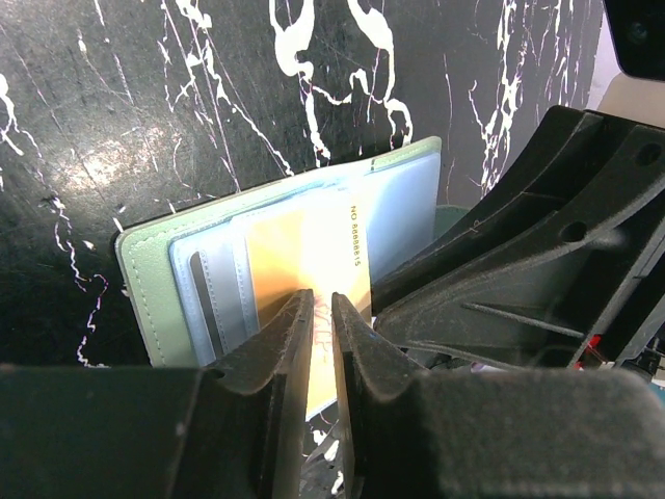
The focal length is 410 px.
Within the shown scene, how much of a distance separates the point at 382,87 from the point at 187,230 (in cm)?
10.6

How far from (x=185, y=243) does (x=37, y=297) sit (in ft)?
0.123

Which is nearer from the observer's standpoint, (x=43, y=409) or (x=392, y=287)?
(x=43, y=409)

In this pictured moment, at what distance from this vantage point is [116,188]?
10.2 centimetres

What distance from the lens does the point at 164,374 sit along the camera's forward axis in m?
0.034

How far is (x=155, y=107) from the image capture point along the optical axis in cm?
10.4

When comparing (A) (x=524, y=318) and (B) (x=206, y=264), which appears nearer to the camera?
(B) (x=206, y=264)

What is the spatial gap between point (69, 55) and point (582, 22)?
44.0 cm

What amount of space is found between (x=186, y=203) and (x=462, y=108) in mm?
180

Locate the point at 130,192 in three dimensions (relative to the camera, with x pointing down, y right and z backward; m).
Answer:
(-0.015, -0.050, -0.104)

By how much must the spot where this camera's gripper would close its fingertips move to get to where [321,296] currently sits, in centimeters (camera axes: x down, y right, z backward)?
(-0.2, 0.1, -0.5)

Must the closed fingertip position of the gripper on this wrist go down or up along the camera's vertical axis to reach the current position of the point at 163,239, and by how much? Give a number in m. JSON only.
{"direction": "up", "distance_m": 0.022}

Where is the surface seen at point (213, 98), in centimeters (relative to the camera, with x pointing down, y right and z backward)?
(-4.4, -3.2, -11.5)

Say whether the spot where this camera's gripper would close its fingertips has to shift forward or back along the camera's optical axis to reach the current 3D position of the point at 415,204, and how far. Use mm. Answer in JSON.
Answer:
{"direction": "forward", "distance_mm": 47}

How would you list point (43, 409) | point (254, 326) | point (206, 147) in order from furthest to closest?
point (254, 326)
point (206, 147)
point (43, 409)

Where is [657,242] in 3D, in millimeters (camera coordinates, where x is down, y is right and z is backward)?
(-4, 116, -140)

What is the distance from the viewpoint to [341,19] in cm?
14.4

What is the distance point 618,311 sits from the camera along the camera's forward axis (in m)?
0.159

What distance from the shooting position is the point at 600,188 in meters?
0.139

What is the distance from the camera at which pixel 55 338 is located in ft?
0.328

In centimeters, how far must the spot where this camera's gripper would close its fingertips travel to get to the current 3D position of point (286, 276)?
1.7

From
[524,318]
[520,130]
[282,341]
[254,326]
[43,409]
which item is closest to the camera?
[43,409]

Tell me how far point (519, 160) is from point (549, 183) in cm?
1.8

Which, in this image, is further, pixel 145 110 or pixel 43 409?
pixel 145 110

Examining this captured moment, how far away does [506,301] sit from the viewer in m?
0.161

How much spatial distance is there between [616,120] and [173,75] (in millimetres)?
160

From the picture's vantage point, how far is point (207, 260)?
0.122 meters
